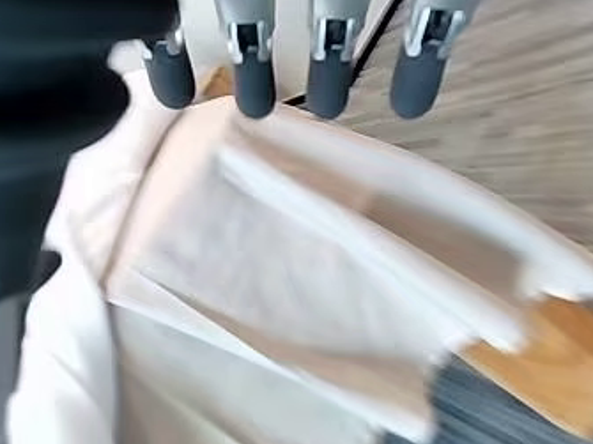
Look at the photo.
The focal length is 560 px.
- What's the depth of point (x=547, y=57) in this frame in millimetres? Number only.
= 1024
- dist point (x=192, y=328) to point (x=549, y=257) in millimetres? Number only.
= 343
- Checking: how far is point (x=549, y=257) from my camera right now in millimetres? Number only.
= 550
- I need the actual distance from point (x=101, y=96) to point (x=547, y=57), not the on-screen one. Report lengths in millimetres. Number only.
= 1105
